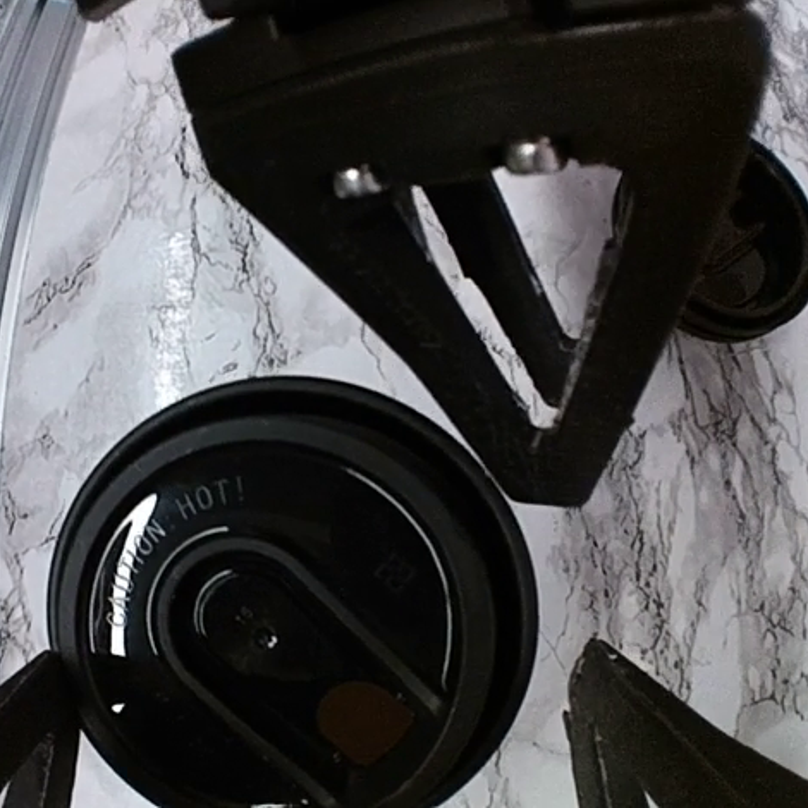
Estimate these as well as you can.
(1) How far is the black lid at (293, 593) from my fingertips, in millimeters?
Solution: about 23 mm
